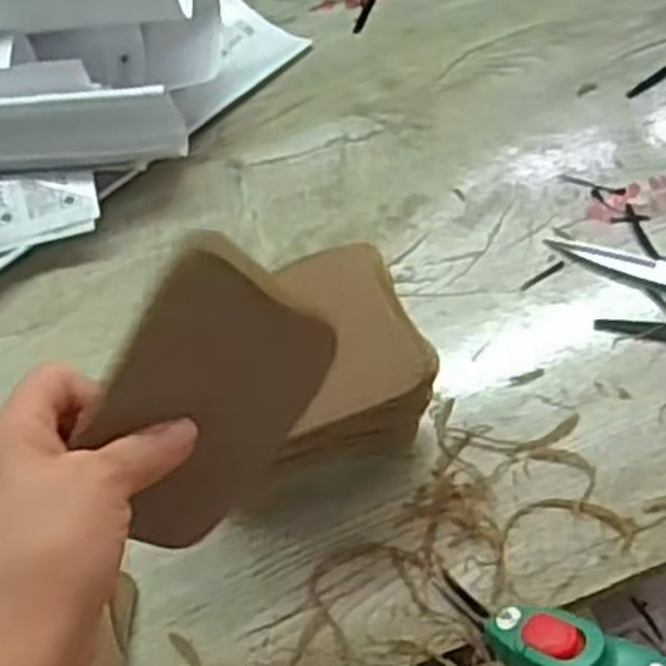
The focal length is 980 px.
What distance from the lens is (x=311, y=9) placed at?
2.504 feet

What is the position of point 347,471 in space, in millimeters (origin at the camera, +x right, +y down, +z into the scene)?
(8, 73, 517)

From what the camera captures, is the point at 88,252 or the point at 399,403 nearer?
the point at 399,403

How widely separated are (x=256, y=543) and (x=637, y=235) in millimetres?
293

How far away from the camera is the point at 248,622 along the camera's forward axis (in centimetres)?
47.6

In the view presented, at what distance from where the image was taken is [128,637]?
1.571ft

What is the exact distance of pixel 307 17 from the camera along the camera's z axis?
0.76m

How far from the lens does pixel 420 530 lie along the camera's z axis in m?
0.49

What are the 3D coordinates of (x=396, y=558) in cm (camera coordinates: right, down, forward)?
(3.2, 11.2, 48.3)

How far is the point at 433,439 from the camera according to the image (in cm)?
52.2

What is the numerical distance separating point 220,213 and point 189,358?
26.9 cm

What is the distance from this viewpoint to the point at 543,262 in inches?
23.12

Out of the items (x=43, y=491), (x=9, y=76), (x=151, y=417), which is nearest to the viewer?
(x=43, y=491)

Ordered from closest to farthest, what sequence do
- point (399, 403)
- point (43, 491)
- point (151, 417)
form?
point (43, 491), point (151, 417), point (399, 403)

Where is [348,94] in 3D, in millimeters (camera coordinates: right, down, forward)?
(12, -171, 704)

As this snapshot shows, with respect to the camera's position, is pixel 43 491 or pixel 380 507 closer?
pixel 43 491

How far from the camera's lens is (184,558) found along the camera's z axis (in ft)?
1.63

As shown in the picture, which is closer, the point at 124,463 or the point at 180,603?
the point at 124,463

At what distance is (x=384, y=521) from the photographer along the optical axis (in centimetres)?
49.6

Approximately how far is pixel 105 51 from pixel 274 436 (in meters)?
0.39

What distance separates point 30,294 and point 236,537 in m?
0.23

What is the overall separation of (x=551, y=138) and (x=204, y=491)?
0.37 meters

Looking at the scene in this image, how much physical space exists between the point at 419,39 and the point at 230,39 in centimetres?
14.2
